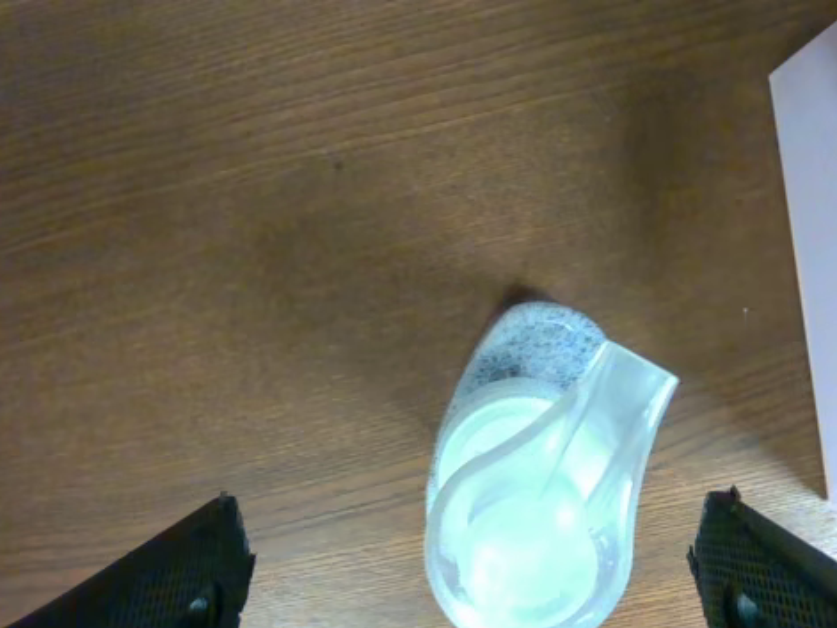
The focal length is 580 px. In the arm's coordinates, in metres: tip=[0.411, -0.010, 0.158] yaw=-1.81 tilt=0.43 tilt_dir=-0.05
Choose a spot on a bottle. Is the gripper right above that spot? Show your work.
Bottle: pixel (558, 570)
Going straight down, the gripper lands at: (471, 522)
Gap right in the picture ~ 0.014 m
Gap up in the picture ~ -0.008 m
Picture right, in the arm's axes = (cos(yaw), sin(yaw)) = (cos(-1.81), sin(-1.81)) = (-0.237, -0.972)
Picture up, in the arm's axes = (-sin(yaw), cos(yaw)) = (0.972, -0.237)
Move = gap right * picture right + gap up * picture up = 0.014 * (-0.237, -0.972) + (-0.008) * (0.972, -0.237) = (-0.011, -0.012) m
Goal = tip + move = (0.411, -0.010) + (-0.011, -0.012) = (0.400, -0.022) m
Length of the move = sqrt((-0.011)**2 + (-0.012)**2) = 0.016 m
Lined up (within 0.02 m)? 0.016 < 0.02, so yes
